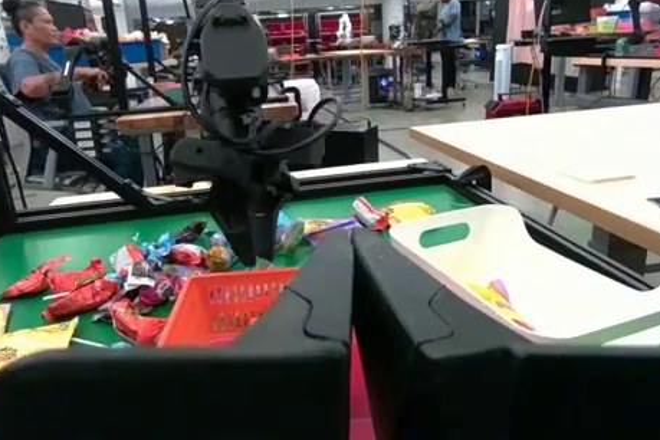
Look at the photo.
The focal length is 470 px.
Q1. What side-to-side motion aligns the claw with the white bin seen at <581, 309>?
A1. 8.5 inches right

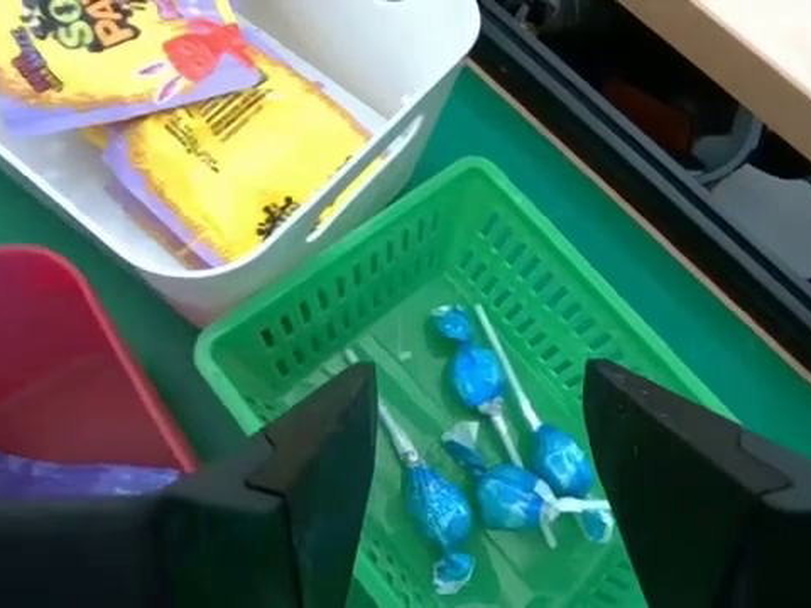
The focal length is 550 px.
Q2. What side-to-side motion aligns the claw with the white stick seen at <482, 313>?
A2. 0.5 inches right

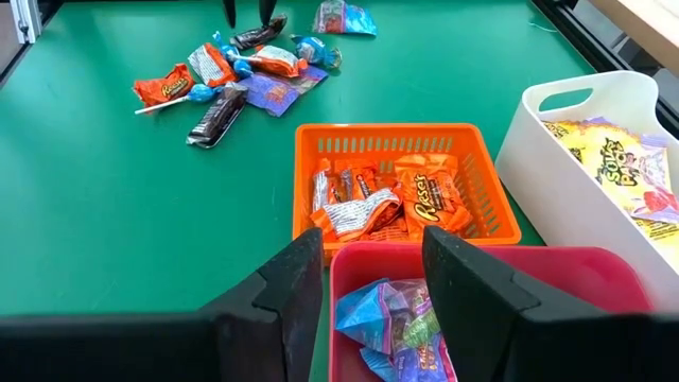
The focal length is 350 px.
Q3. What side-to-side motion aligns the claw with the packet seen at <425, 170>?
A3. 2.4 inches right

